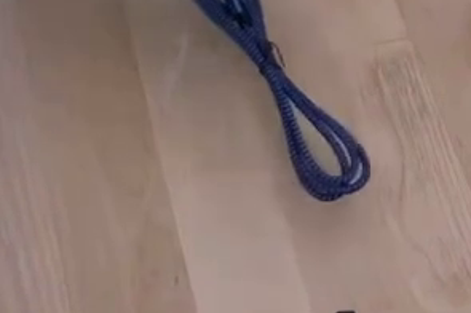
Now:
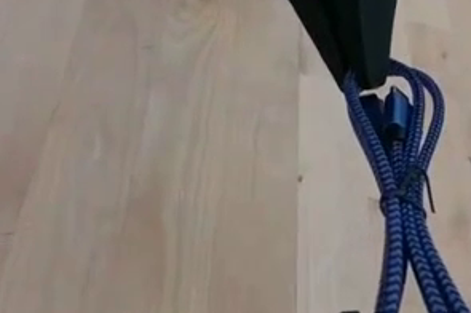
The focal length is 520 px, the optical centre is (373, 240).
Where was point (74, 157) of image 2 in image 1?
out of view
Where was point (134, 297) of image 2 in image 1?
out of view
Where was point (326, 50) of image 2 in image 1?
moved
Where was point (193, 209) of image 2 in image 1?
out of view
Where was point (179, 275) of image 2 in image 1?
out of view
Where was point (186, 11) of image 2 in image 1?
out of view
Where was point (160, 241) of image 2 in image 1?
out of view
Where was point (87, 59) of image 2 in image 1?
out of view
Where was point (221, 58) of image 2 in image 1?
out of view
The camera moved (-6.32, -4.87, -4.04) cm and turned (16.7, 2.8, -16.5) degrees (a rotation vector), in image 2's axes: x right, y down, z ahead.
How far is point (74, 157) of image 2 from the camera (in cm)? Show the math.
Match in image 1: out of view, so can't triangulate
Depth ≈ 27.8 cm
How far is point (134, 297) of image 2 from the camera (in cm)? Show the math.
Match in image 1: out of view, so can't triangulate
Depth ≈ 25.4 cm
